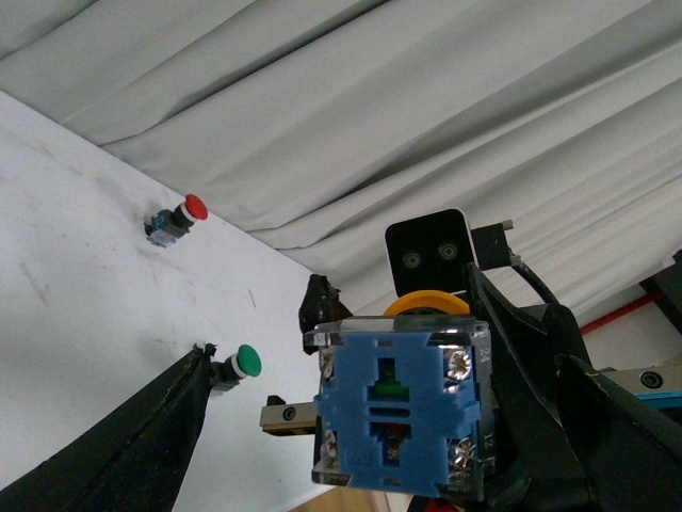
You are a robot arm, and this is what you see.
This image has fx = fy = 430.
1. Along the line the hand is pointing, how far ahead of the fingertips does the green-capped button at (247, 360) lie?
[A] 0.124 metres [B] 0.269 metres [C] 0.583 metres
B
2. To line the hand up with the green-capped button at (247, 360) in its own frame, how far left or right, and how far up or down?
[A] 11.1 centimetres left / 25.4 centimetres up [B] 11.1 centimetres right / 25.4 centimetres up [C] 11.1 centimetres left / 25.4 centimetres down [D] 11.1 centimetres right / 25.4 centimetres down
C
